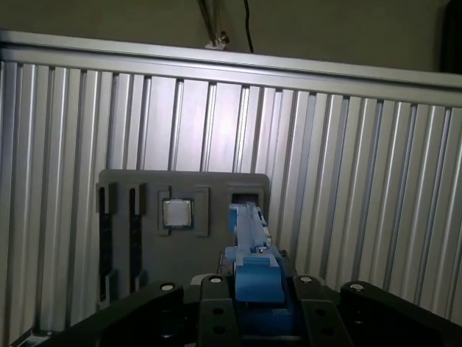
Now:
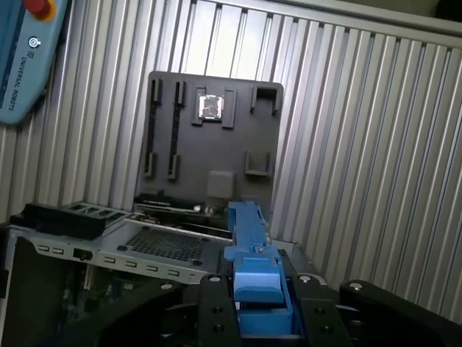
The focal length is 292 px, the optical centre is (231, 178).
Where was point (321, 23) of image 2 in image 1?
[311, 92]
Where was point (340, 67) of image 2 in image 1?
[341, 145]
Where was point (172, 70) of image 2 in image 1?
[128, 166]
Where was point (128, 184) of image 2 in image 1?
[87, 306]
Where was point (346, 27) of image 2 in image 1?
[344, 95]
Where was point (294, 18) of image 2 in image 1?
[277, 89]
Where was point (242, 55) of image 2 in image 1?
[214, 140]
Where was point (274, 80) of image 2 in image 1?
[257, 168]
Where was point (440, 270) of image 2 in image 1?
out of view
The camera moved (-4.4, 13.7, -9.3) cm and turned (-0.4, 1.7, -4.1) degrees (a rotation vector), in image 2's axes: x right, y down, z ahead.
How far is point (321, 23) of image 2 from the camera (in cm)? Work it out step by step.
In image 1: (311, 92)
Lens distortion: small
Without the rotation = (311, 92) rotated by (0.4, -1.7, 4.1) degrees = (308, 96)
Shift in y = 96 - 23 = 73 px
Pixels from centre = 96 - 178 = -82 px
Depth = (focal length × move down - pixels from centre × move ahead) / shift = (292 × 13.7 - (-82) × (-9.3)) / 73 = (4000.4 - 762.6) / 73 = 3237.8 / 73 = 44.4 cm
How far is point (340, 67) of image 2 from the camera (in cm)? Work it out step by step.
In image 1: (341, 145)
Lens distortion: small
Without the rotation = (341, 145) rotated by (0.4, -1.7, 4.1) degrees = (333, 151)
Shift in y = 151 - 67 = 84 px
Pixels from centre = 151 - 178 = -27 px
Depth = (focal length × move down - pixels from centre × move ahead) / shift = (292 × 13.7 - (-27) × (-9.3)) / 84 = (4000.4 - 251.1) / 84 = 3749.3 / 84 = 44.6 cm
